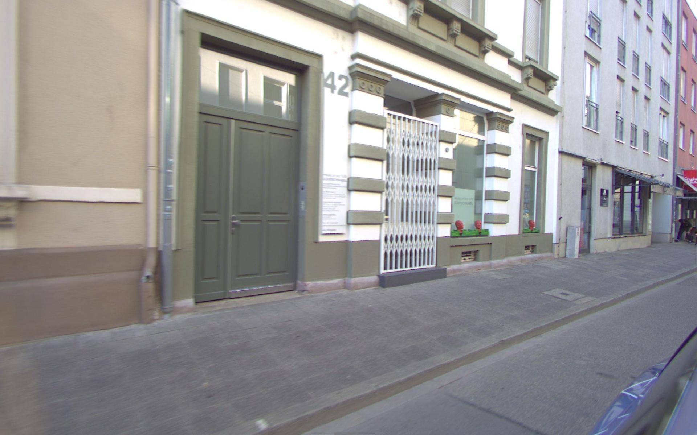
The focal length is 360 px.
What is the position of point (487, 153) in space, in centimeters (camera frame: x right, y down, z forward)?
(341, -138, 857)

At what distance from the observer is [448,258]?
24.3 ft

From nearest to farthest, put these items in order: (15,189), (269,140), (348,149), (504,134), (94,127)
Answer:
(15,189) → (94,127) → (269,140) → (348,149) → (504,134)

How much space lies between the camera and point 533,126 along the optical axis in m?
9.70

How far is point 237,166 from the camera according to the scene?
16.5 feet

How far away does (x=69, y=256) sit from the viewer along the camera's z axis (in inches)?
147

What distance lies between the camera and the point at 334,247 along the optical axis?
5799mm

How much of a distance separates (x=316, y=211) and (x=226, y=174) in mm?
1421

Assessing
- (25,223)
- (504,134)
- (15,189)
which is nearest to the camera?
(15,189)

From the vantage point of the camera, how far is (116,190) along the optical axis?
13.2 ft

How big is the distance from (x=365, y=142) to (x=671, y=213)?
69.6 ft

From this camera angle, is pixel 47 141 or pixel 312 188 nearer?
pixel 47 141

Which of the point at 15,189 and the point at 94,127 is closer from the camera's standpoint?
the point at 15,189

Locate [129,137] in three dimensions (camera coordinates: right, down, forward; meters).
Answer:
(-2.43, -0.83, 4.08)

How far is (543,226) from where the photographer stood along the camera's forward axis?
10.2 meters

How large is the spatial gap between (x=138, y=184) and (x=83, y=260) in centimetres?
95

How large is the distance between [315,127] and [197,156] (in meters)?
1.79

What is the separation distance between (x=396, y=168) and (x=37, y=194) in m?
4.99

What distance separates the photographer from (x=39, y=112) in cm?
360

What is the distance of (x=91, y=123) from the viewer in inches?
152

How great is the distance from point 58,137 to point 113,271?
4.76ft

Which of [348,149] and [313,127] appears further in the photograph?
[348,149]

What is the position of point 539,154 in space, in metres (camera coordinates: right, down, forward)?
(5.58, -1.61, 10.26)
